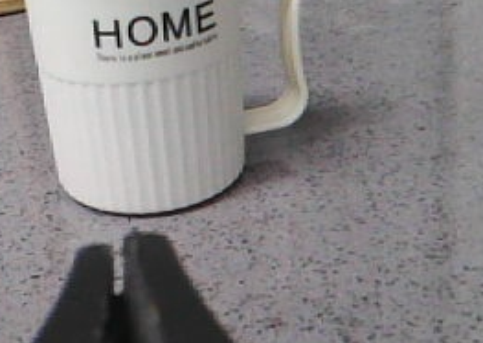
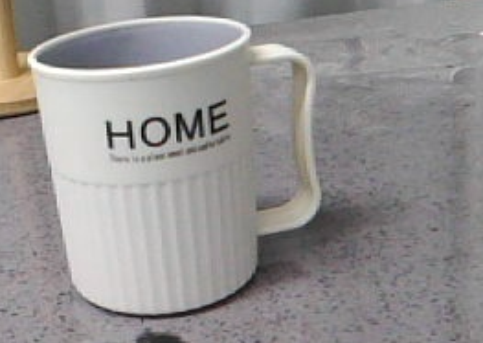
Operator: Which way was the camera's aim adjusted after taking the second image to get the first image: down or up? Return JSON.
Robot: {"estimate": "down"}
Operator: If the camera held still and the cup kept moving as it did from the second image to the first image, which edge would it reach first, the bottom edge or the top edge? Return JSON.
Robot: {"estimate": "the top edge"}
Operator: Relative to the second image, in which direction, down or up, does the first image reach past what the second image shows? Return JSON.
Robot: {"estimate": "down"}
